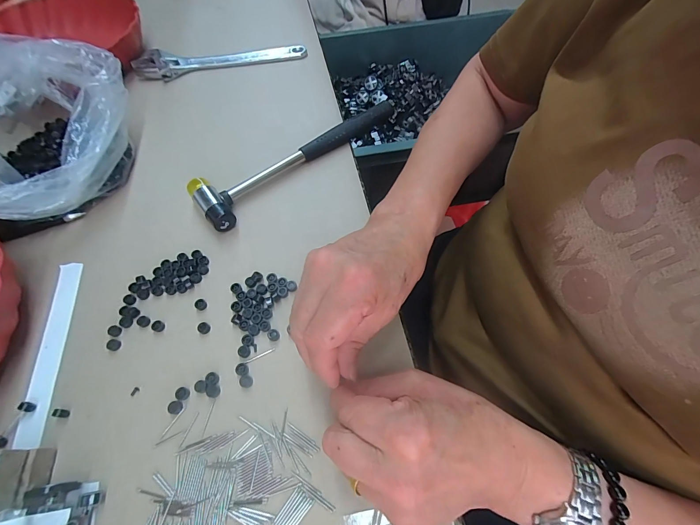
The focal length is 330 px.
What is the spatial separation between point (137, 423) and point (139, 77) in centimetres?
45.9

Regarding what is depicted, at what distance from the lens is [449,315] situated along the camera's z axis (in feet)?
0.999

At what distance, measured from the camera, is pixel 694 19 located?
0.473 ft

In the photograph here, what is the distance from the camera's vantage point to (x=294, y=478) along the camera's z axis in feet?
0.712

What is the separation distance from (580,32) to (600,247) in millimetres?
129

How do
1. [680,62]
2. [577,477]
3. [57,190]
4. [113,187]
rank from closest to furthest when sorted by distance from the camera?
[680,62], [577,477], [57,190], [113,187]

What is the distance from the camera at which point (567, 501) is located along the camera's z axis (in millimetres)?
180

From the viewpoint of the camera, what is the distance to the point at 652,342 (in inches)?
6.43

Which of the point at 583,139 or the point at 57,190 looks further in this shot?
the point at 57,190

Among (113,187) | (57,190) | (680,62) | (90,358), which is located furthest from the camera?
(113,187)

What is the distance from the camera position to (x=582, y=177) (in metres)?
0.186

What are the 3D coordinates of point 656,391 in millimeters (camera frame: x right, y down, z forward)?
(156, 66, 166)

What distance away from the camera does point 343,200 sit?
34.0cm

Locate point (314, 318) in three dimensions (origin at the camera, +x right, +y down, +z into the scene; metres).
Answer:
(-0.020, 0.033, 0.190)

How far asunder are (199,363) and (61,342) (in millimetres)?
122

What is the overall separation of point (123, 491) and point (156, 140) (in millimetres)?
428

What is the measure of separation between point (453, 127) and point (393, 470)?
278 millimetres

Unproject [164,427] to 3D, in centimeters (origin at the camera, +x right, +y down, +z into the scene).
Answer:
(-13.4, 11.9, 23.5)

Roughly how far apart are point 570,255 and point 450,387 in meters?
0.107

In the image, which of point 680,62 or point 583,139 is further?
point 583,139

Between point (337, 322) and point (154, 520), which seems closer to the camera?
point (337, 322)

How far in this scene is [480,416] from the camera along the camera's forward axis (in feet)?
0.626

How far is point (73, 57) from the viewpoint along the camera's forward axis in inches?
14.32
